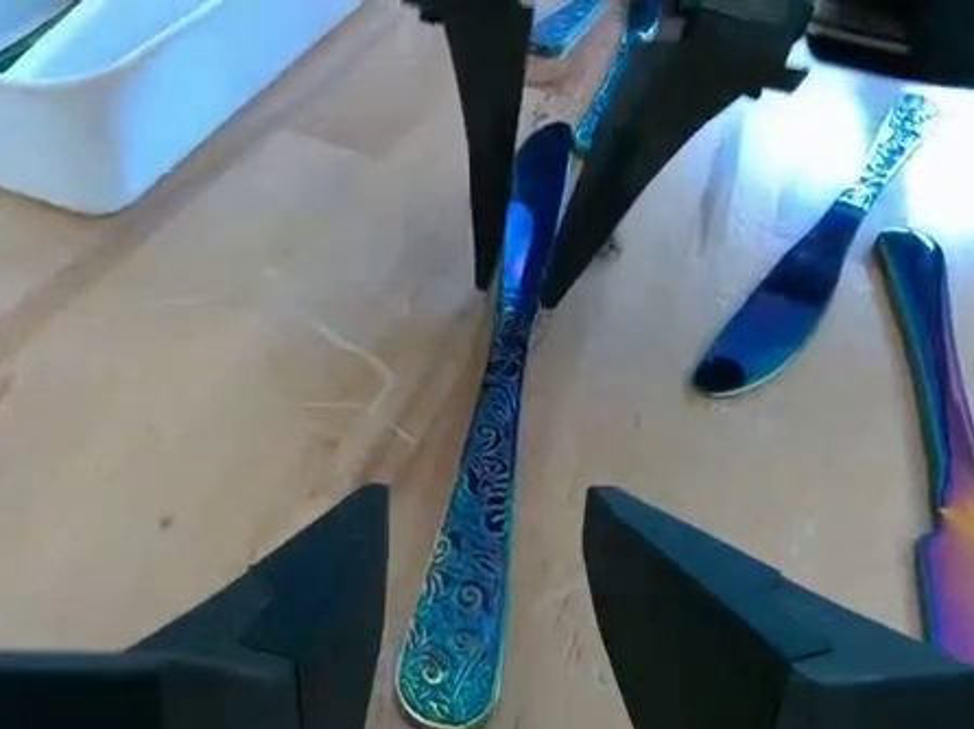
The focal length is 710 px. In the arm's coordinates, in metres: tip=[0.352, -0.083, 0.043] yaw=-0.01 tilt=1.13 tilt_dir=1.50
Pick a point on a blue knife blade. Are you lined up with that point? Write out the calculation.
Blue knife blade: at (787, 306)
Spot straight below the gripper: (436, 636)
Error right in the image: about 0.107 m
Error up in the image: about 0.103 m
Image right, in the arm's axes = (cos(yaw), sin(yaw)) = (cos(-0.01), sin(-0.01)) = (1.000, -0.010)
Image up, in the arm's axes = (-sin(yaw), cos(yaw)) = (0.010, 1.000)
Move = error right * image right + error up * image up = 0.107 * (1.000, -0.010) + 0.103 * (0.010, 1.000) = (0.108, 0.102) m
Goal = tip + move = (0.352, -0.083) + (0.108, 0.102) = (0.460, 0.019) m
Distance to move = sqrt(0.108^2 + 0.102^2) = 0.149 m
Lined up (within 0.02 m)? 0.149 >= 0.02, so no
